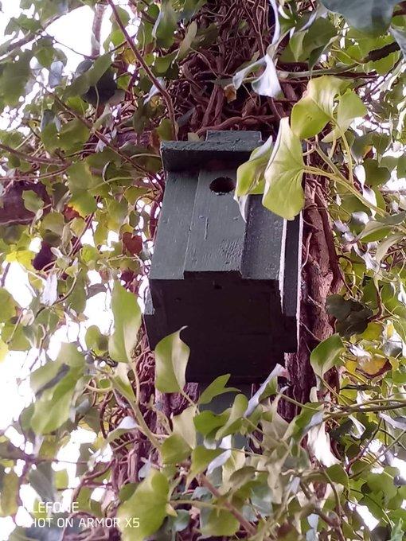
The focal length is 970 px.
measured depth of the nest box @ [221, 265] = 1.054 m
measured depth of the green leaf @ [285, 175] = 0.956 m
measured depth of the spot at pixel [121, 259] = 1.422 m
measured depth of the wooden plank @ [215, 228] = 1.092 m
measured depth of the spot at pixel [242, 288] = 1.073 m
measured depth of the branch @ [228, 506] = 0.921 m
